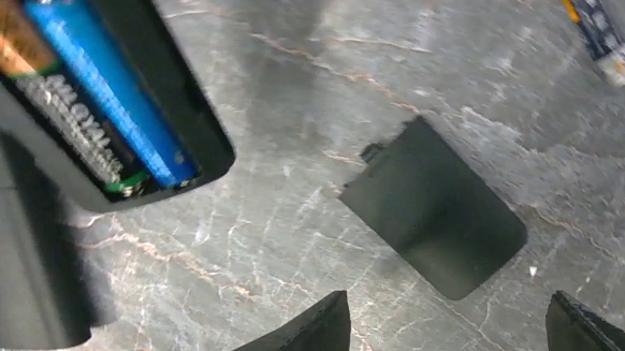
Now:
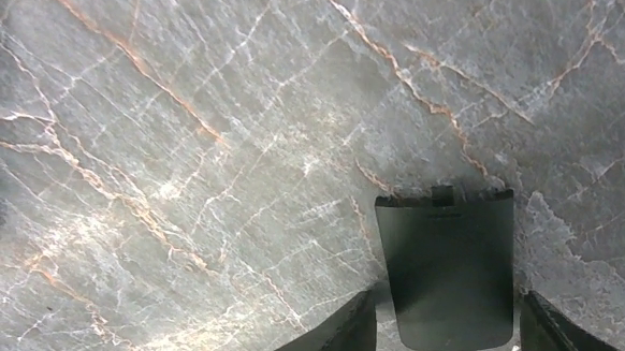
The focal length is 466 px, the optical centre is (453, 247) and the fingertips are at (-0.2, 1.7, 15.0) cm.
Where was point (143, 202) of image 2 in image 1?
[188, 254]
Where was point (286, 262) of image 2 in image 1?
[304, 263]
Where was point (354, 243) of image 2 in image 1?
[348, 221]
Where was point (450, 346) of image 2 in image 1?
[479, 274]
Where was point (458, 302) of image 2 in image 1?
[447, 233]
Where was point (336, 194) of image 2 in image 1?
[316, 183]
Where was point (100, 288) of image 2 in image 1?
[183, 347]
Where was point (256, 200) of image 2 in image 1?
[262, 215]
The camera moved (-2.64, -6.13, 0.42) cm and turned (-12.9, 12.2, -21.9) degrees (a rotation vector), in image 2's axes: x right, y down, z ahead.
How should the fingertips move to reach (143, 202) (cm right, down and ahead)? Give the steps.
Same point in image 1: (188, 254)
Lens distortion: small
With the camera's turn undone = (188, 254) rotated by (12.9, -12.2, 21.9) degrees = (62, -3)
Parallax in y = -3 - 202 = -205 px
Pixels from centre = -3 - 247 = -250 px
Depth = (focal length · move down - pixels from centre · move ahead) / parallax = (466 · (-6.13) - (-250) · 0.42) / (-205) = (-2856.58 - (-105)) / (-205) = -2751.58 / (-205) = 13.4 cm
Right of the camera = (x - centre x) · depth / focal length = (143 - 453) · 13.4 / 466 = -8.9 cm
Down from the camera = (y - centre y) · depth / focal length = (202 - 247) · 13.4 / 466 = -1.3 cm
Offset = (right, down, depth) - fingertips = (-8.9, -1.3, 13.4) - (-0.2, 1.7, 15.0) = (-8.7, -3.0, -1.6) cm
Is that point where the fingertips would close? no
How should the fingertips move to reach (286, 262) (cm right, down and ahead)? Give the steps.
Same point in image 1: (304, 263)
Lens distortion: small
With the camera's turn undone = (304, 263) rotated by (12.9, -12.2, 21.9) degrees = (207, 70)
Parallax in y = 70 - 262 = -192 px
Pixels from centre = 70 - 247 = -177 px
Depth = (focal length · move down - pixels from centre · move ahead) / parallax = (466 · (-6.13) - (-177) · 0.42) / (-192) = (-2856.58 - (-74.34)) / (-192) = -2782.24 / (-192) = 14.5 cm
Right of the camera = (x - centre x) · depth / focal length = (286 - 453) · 14.5 / 466 = -5.2 cm
Down from the camera = (y - centre y) · depth / focal length = (262 - 247) · 14.5 / 466 = 0.5 cm
Offset = (right, down, depth) - fingertips = (-5.2, 0.5, 14.5) - (-0.2, 1.7, 15.0) = (-5.0, -1.2, -0.5) cm
Is that point where the fingertips would close? no
